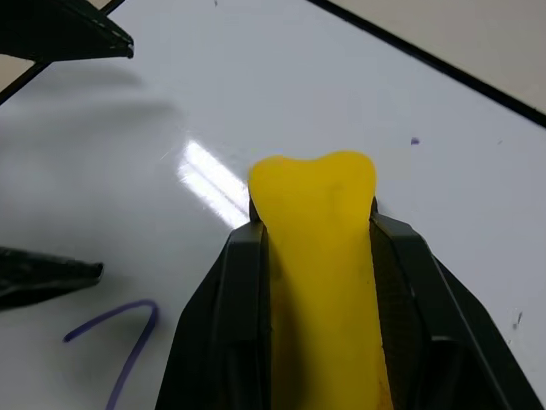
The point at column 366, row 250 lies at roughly 9 cm from the camera.
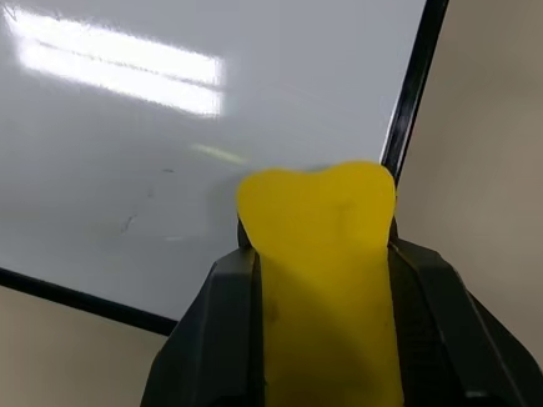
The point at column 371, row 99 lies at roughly 11 cm from the camera.
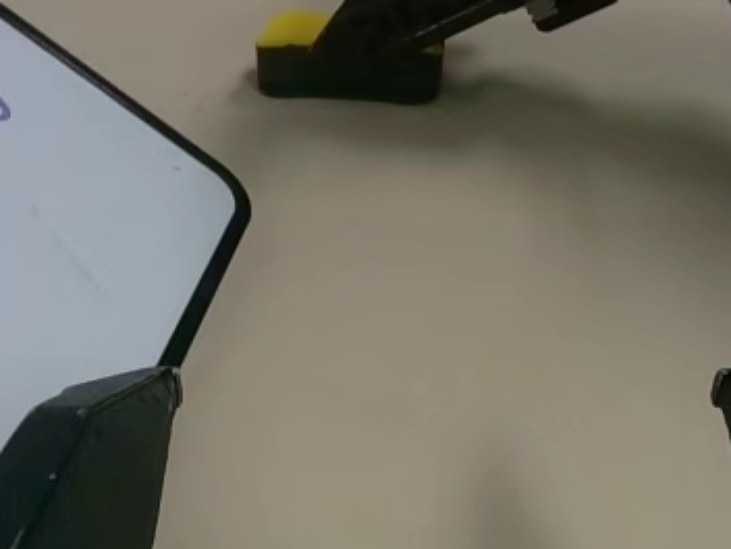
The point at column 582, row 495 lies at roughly 17 cm from the camera.
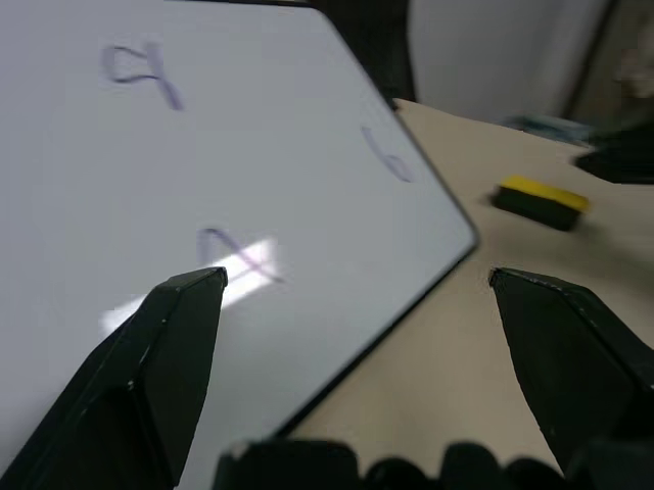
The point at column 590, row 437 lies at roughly 7 cm from the camera.
